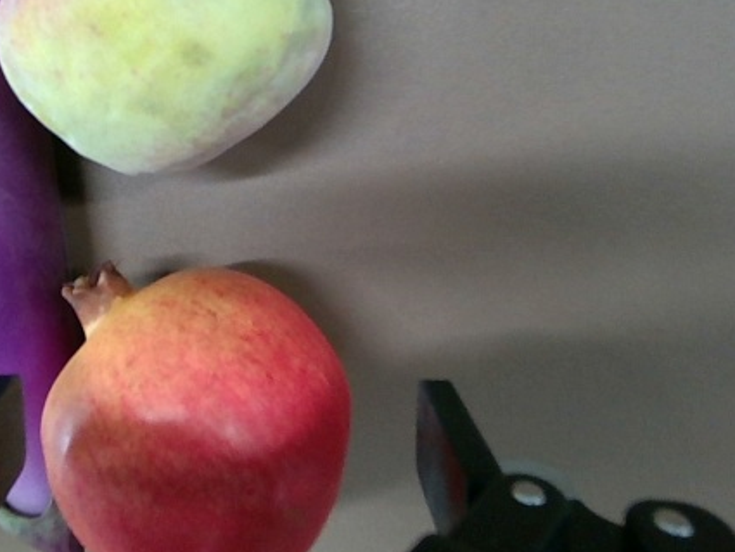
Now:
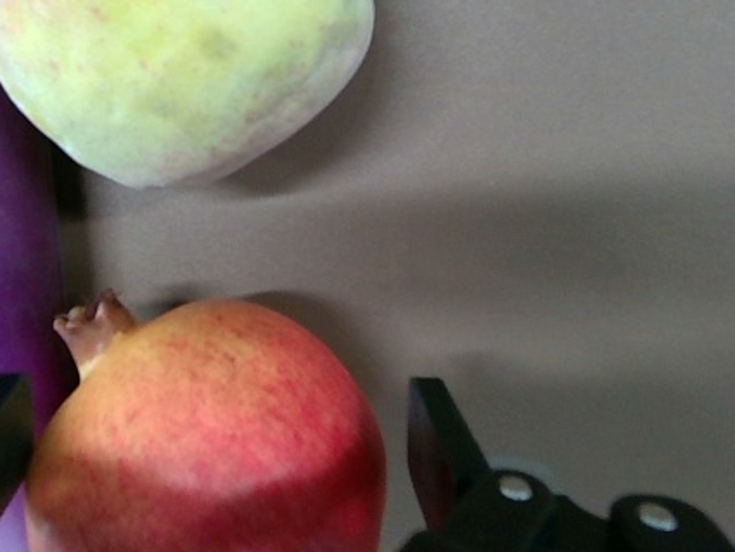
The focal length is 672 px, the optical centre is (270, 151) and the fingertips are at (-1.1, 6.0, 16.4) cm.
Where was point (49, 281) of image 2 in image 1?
[55, 256]
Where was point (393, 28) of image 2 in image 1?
[353, 26]
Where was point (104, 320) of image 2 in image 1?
[105, 287]
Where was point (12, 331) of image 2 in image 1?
[25, 301]
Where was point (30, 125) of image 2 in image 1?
[37, 123]
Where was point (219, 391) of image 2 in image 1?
[203, 339]
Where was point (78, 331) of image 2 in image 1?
[83, 296]
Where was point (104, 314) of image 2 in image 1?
[105, 281]
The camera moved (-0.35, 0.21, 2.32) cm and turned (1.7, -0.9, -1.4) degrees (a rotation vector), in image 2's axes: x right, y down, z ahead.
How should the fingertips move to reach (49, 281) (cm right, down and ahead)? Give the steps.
Match in image 1: (55, 256)
Lens distortion: small
With the camera's turn undone = (55, 256) rotated by (-1.7, 0.9, 1.4) degrees = (63, 271)
Shift in x = 63 - 49 = 14 px
Pixels from centre = 63 - 270 = -207 px
Depth = (focal length · move right - pixels from centre · move ahead) / shift = (672 · (-0.35) - (-207) · 2.32) / 14 = (-235.2 - (-480.24)) / 14 = 245.04 / 14 = 17.5 cm
Right of the camera = (x - centre x) · depth / focal length = (49 - 270) · 17.5 / 672 = -5.8 cm
Down from the camera = (y - centre y) · depth / focal length = (281 - 151) · 17.5 / 672 = 3.4 cm
From the fingertips = (right, down, depth) - fingertips = (-5.8, 3.4, 17.5) - (-1.1, 6.0, 16.4) = (-4.7, -2.6, 1.1) cm
If I closed now, would that point be between the fingertips? no
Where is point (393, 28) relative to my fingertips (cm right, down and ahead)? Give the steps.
Match in image 1: (353, 26)
Lens distortion: small
With the camera's turn undone = (353, 26) rotated by (-1.7, 0.9, 1.4) degrees = (366, 48)
Shift in x = 366 - 393 = -27 px
Pixels from centre = 366 - 270 = 96 px
Depth = (focal length · move right - pixels from centre · move ahead) / shift = (672 · (-0.35) - 96 · 2.32) / (-27) = (-235.2 - 222.72) / (-27) = -457.92 / (-27) = 17.0 cm
Right of the camera = (x - centre x) · depth / focal length = (393 - 270) · 17.0 / 672 = 3.1 cm
Down from the camera = (y - centre y) · depth / focal length = (28 - 151) · 17.0 / 672 = -3.1 cm
From the fingertips = (right, down, depth) - fingertips = (3.1, -3.1, 17.0) - (-1.1, 6.0, 16.4) = (4.2, -9.1, 0.6) cm
If I closed now, would that point be between the fingertips? no
